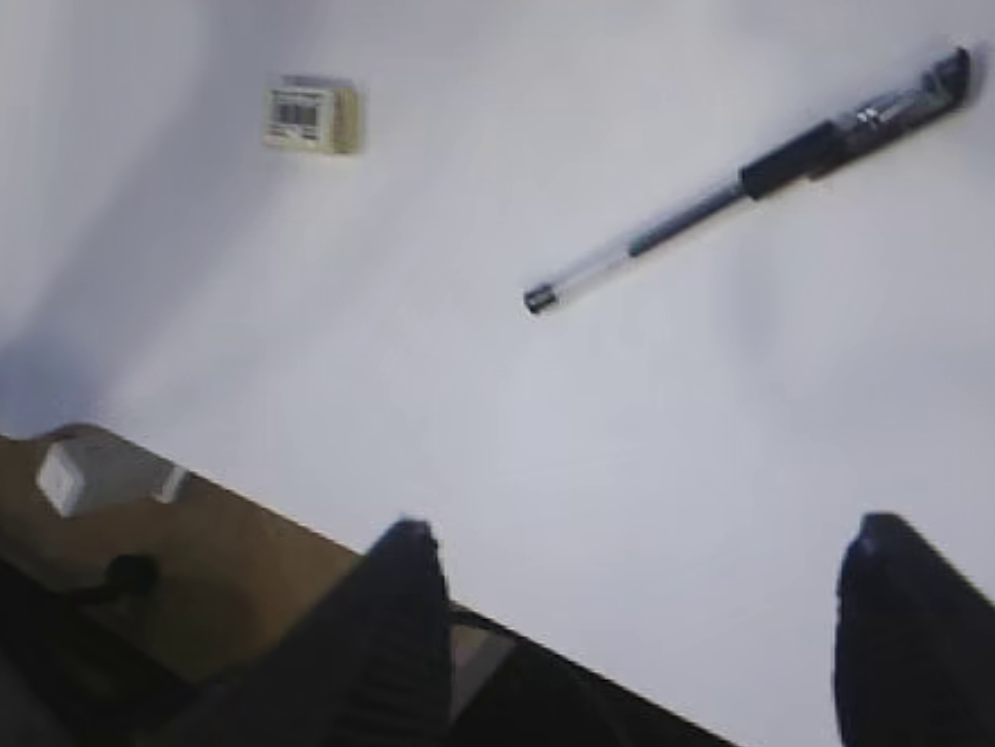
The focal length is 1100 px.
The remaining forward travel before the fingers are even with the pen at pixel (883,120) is 18.6 cm.
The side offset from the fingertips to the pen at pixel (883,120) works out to 6.9 cm right.
